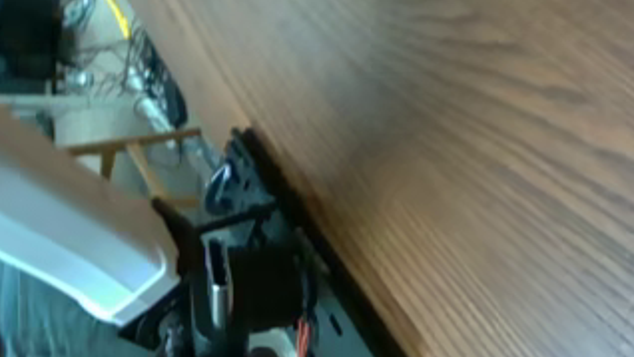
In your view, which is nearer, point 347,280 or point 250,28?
point 347,280

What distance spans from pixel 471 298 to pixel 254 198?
0.206 metres

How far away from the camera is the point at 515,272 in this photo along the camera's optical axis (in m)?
0.366

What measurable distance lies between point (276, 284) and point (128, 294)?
4.79 inches

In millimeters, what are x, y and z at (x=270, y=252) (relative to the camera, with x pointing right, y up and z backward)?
(-35, -52, -462)

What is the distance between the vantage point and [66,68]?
3412 millimetres

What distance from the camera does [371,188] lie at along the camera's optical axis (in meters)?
0.453

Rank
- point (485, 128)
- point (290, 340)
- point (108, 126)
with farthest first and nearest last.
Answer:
point (108, 126)
point (290, 340)
point (485, 128)

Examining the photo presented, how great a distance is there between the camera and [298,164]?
522mm

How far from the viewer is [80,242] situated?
32.1cm

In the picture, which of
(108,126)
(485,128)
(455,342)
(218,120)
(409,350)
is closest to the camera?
(485,128)

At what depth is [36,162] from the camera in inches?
11.34

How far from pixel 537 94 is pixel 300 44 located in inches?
8.51

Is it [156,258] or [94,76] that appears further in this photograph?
[94,76]

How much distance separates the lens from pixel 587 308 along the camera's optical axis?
1.096 ft

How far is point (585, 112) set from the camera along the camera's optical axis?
0.328 meters

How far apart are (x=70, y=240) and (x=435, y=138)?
222mm

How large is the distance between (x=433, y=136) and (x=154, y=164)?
6.872 feet

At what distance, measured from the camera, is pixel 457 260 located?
397 mm

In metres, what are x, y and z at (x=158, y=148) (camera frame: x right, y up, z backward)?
(-0.607, 0.114, -2.411)

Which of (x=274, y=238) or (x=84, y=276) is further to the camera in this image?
(x=274, y=238)

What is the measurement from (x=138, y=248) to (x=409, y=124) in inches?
7.38

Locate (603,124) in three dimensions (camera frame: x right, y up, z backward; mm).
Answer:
(133, 26, -321)
